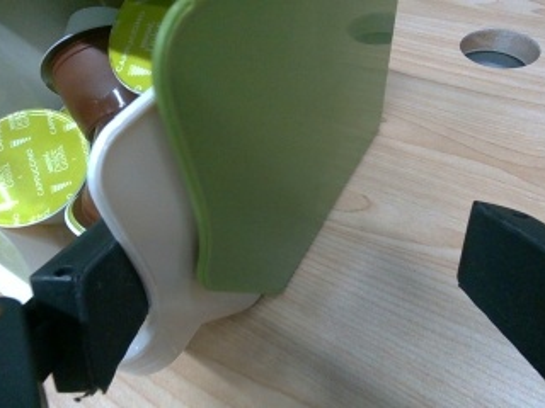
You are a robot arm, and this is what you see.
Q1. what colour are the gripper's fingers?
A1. black

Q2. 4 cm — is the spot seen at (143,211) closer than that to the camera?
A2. No.

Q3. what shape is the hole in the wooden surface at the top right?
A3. the hole is round.

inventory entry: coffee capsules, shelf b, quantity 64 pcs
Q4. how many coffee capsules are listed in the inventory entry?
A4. the entry lists 64 pcs of coffee capsules.

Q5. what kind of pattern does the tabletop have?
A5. it has a light wood grain pattern with a knot in it.

